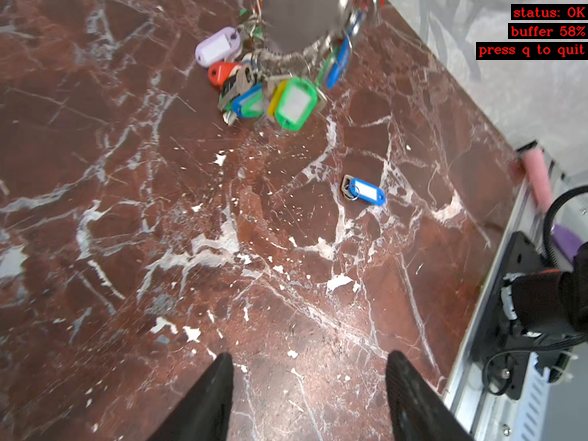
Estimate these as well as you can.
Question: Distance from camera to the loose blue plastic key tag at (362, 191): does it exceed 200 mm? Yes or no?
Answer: yes

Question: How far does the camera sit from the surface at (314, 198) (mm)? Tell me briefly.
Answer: It's roughly 280 mm from the lens.

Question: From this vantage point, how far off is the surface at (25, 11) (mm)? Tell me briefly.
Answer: I'd estimate 238 mm.

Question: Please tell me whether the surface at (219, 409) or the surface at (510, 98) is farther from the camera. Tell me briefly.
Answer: The farther one is the surface at (510, 98).

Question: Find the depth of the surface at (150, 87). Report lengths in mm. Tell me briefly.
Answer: 254 mm, roughly.

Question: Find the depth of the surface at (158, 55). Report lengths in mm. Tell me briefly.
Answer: Around 267 mm.

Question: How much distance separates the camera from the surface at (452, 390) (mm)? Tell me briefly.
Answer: 269 mm or so.

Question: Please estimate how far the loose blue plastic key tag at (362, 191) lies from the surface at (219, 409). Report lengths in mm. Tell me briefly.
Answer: Close to 250 mm.

